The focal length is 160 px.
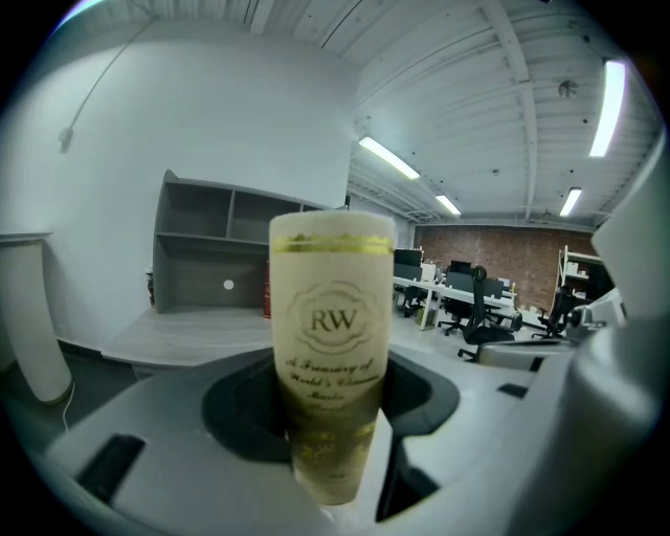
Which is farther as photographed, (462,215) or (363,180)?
(462,215)

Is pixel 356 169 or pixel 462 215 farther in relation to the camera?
pixel 462 215

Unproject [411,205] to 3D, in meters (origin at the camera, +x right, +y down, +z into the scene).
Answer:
(2.028, -1.639, 3.745)

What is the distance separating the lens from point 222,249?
0.644 meters

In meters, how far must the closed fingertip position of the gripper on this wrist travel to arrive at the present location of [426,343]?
2.235

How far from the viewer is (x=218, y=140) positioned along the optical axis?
21.22 inches

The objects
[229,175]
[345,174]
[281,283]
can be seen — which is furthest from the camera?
[345,174]

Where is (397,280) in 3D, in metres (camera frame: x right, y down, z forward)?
(1.002, 0.190, 2.420)

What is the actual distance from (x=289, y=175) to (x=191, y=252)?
2.057 feet

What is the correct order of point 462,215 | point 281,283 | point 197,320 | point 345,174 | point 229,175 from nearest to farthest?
point 281,283 → point 197,320 → point 229,175 → point 345,174 → point 462,215

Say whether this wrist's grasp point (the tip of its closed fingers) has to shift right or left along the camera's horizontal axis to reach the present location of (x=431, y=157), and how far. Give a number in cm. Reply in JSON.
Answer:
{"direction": "right", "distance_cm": 154.6}

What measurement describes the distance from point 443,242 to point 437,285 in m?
2.940

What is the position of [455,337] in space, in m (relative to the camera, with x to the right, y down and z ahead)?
(1.841, 1.057, 1.941)

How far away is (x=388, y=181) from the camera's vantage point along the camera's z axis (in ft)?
9.869

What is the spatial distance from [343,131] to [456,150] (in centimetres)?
203.0

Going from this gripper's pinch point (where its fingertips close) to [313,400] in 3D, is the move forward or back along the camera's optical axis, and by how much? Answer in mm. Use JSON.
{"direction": "back", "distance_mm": 53}

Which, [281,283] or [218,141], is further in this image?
[218,141]

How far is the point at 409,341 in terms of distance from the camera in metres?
1.806

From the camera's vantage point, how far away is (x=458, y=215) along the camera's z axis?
3.669m

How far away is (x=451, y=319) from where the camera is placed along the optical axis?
8.443ft

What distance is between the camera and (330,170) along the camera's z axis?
0.884 metres

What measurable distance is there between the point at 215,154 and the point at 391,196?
12.910 feet

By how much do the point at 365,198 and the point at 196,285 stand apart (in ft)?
13.089

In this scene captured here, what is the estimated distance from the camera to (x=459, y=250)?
3801 mm

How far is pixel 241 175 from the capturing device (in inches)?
25.11

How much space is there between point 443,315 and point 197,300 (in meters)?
3.714

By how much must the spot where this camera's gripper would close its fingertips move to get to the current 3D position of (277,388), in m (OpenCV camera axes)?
(-0.037, 0.010, -0.042)
